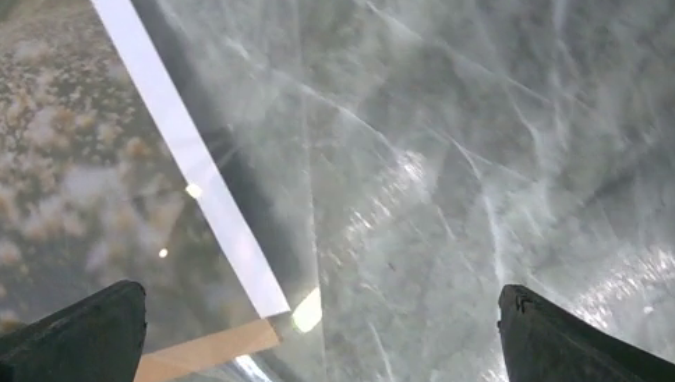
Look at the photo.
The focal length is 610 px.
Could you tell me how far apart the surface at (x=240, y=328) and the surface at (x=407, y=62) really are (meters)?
0.122 meters
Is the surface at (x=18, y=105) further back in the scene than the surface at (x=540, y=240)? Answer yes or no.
yes
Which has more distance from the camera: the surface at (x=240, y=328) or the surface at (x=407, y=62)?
the surface at (x=240, y=328)
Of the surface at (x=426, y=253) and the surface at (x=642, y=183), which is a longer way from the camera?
the surface at (x=426, y=253)
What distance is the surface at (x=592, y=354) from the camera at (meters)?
0.093 meters
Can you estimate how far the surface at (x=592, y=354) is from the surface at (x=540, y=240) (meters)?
0.086 meters
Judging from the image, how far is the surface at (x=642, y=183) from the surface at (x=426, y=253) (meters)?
0.068 meters
